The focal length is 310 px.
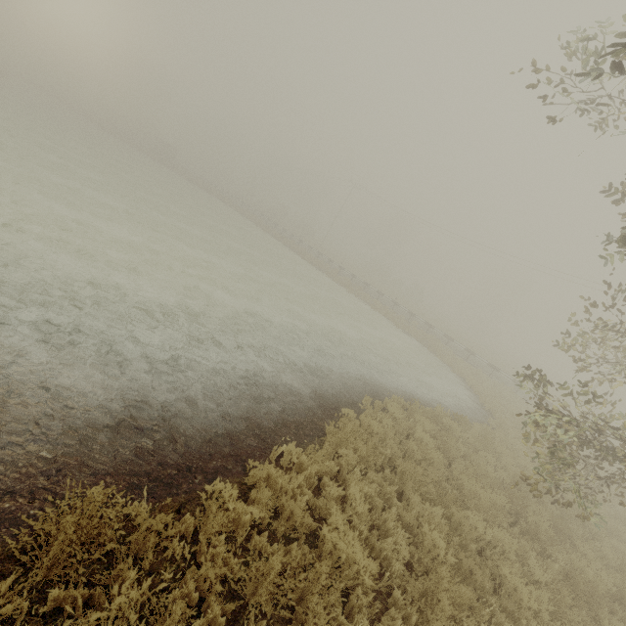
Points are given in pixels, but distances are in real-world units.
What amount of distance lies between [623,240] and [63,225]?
16084 mm

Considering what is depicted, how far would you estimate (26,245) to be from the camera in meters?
8.97

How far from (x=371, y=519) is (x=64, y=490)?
4.80 m

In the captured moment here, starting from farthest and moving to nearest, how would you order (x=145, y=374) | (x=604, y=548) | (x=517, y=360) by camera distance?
(x=517, y=360) > (x=604, y=548) > (x=145, y=374)

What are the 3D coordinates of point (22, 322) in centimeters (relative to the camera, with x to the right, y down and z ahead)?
(-562, 18, 607)

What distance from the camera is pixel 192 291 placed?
11.7 metres

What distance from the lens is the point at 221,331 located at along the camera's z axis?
32.3 ft

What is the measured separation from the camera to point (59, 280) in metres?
8.11

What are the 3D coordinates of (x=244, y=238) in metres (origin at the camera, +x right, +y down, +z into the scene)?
(-6.38, -6.92, 28.95)

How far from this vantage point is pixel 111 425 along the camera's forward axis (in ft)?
16.1

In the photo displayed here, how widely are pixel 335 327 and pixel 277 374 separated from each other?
842 centimetres

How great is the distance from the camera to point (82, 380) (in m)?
5.48

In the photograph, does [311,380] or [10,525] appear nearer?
[10,525]

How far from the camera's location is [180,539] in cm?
393

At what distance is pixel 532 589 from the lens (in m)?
5.59

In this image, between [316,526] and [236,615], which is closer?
[236,615]

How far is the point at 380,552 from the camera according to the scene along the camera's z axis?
504 centimetres

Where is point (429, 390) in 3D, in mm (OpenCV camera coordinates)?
(5526, 3676, 14797)

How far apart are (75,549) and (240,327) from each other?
8014mm

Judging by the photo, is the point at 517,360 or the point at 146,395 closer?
the point at 146,395

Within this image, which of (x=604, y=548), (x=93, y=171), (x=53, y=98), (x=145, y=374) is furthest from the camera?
(x=53, y=98)
